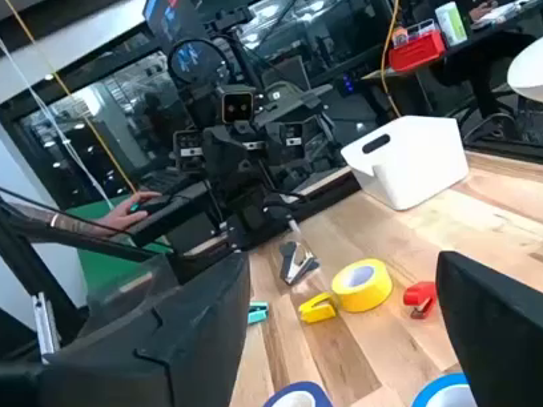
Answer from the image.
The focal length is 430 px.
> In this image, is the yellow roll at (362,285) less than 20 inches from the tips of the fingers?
yes
